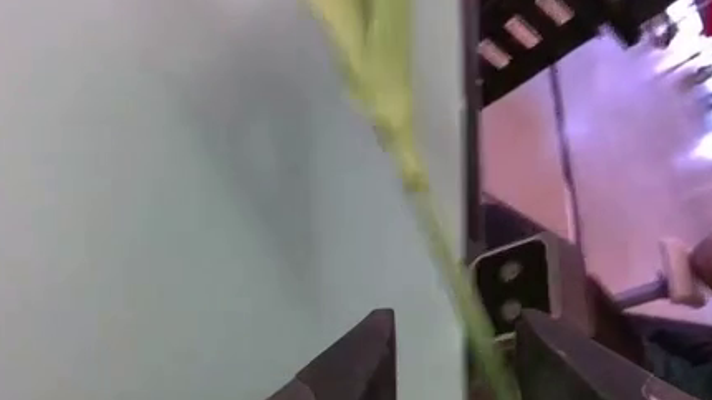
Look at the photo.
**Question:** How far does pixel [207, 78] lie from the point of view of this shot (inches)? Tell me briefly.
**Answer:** From where the picture was taken, pixel [207, 78] is about 8.3 inches away.

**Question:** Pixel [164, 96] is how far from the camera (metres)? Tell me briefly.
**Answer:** Pixel [164, 96] sits 0.196 metres from the camera.

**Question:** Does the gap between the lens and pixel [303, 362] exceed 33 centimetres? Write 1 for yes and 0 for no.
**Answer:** 0

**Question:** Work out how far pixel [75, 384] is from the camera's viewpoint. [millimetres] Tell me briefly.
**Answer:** Pixel [75, 384] is at a depth of 143 millimetres.

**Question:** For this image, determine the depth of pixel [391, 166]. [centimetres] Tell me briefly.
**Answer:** Looking through the camera, pixel [391, 166] is about 25.6 centimetres away.

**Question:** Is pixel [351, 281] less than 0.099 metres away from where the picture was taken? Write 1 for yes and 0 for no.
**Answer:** 0

